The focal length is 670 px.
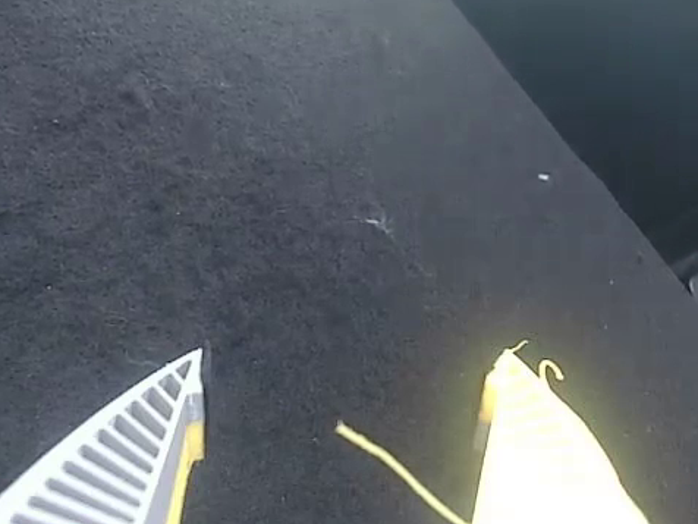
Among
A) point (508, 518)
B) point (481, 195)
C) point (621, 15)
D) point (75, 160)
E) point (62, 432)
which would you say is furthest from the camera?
point (621, 15)

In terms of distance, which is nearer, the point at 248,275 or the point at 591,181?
the point at 248,275

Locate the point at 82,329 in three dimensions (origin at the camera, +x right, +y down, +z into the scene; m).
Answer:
(-0.082, 0.021, 0.198)

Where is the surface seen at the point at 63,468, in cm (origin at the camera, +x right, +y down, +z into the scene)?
(-4.1, 3.0, 9.2)

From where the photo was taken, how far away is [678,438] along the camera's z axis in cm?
33.8

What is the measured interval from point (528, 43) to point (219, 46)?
0.424 m

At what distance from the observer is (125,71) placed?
26.5cm

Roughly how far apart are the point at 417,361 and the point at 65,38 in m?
0.189

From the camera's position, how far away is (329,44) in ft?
1.163

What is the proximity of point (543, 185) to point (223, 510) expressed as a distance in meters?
0.275

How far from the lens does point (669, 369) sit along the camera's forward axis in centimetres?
36.6

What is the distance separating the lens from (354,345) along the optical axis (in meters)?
0.255

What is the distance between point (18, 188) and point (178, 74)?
96 mm

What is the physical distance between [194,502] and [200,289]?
72 mm

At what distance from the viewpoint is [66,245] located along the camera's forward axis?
0.210 meters

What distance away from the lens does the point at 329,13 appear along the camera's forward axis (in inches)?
14.56

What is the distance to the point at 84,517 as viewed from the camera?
8.6 centimetres

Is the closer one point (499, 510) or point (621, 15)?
point (499, 510)

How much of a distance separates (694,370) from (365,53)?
0.808ft

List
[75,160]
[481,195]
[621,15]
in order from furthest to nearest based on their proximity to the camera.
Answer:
[621,15]
[481,195]
[75,160]

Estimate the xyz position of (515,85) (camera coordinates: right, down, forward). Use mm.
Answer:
(105, -112, 441)

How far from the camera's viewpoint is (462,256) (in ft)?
1.052

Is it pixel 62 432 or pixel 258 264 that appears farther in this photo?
pixel 258 264
